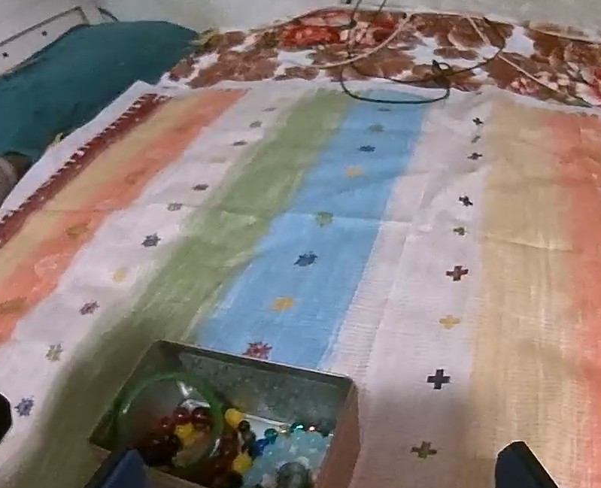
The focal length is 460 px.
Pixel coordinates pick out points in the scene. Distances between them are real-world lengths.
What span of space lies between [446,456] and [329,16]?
3.357ft

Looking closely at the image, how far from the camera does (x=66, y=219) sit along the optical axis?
588 millimetres

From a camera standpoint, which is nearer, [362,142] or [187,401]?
[187,401]

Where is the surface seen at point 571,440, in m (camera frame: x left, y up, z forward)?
(-0.181, -0.124, 0.250)

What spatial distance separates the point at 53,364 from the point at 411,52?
0.844m

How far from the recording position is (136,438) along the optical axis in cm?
26.9

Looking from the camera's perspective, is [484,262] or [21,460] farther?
[484,262]

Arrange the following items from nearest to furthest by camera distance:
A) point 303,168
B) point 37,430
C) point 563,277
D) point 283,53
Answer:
point 37,430 < point 563,277 < point 303,168 < point 283,53

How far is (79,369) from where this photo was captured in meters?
0.359

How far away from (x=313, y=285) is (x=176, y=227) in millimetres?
196

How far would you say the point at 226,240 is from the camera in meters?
0.484

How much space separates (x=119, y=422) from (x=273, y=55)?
88.9 centimetres

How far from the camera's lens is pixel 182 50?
1.051 metres

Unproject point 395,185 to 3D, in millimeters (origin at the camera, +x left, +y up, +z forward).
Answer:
(-105, 68, 515)

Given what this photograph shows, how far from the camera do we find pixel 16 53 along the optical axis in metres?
0.992

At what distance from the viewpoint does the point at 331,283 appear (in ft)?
1.345

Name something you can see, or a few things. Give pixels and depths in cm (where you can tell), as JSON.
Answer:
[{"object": "teal pillow", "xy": [51, 79], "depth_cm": 84.5}, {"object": "bangle", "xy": [132, 398]}]

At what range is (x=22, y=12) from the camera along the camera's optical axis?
0.992 metres
